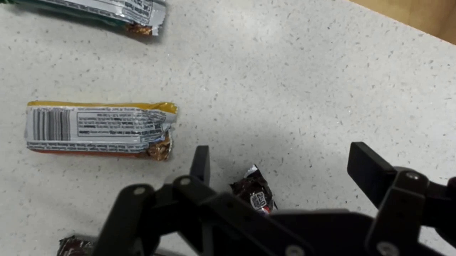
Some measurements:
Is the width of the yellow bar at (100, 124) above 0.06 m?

nope

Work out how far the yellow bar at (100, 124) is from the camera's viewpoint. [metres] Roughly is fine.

About 0.19 m.

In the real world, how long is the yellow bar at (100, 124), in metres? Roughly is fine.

It's about 0.11 m long.

